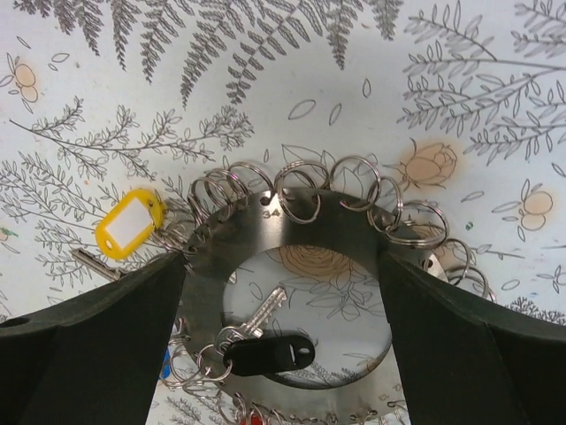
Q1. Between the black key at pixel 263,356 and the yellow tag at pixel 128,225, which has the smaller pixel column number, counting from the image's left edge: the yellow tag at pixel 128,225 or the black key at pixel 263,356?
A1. The yellow tag.

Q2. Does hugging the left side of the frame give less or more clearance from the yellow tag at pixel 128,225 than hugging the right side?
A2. Less.

